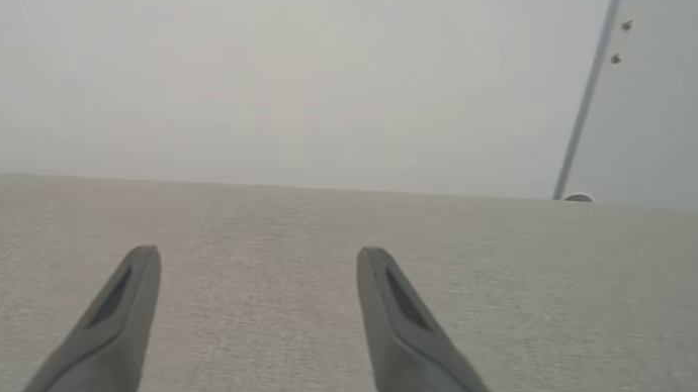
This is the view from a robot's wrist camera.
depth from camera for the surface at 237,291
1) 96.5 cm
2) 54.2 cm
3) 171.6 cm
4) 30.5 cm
4) 30.5 cm
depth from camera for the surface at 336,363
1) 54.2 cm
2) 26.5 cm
2) 26.5 cm
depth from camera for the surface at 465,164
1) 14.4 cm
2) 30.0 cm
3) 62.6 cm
3) 62.6 cm
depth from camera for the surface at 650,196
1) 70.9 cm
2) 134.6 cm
1) 70.9 cm
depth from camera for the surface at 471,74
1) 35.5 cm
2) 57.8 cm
2) 57.8 cm
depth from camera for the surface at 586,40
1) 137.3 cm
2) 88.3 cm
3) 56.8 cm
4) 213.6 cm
3) 56.8 cm
